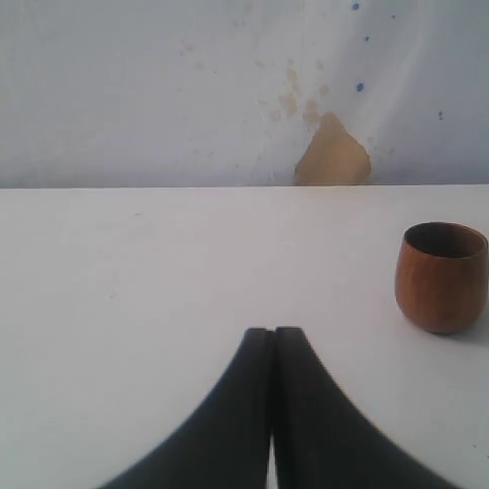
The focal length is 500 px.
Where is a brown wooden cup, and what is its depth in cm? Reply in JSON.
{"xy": [440, 275], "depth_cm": 37.3}
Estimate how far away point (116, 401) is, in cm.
34.8
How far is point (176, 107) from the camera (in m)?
0.73
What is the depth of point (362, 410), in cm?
33.4
